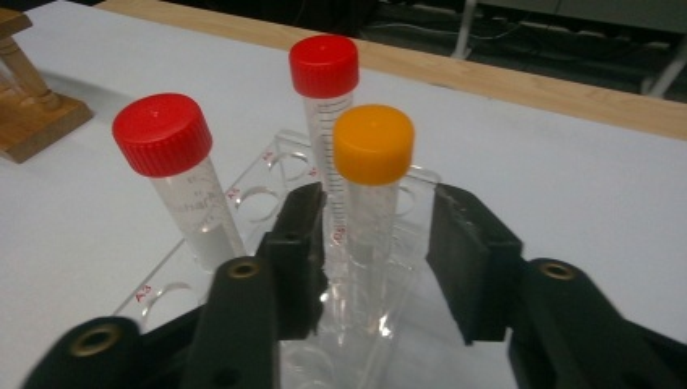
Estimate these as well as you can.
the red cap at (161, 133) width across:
0.8 inches
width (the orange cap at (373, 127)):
0.7 inches
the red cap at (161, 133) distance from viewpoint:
3.1 inches
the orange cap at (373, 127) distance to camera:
3.4 inches
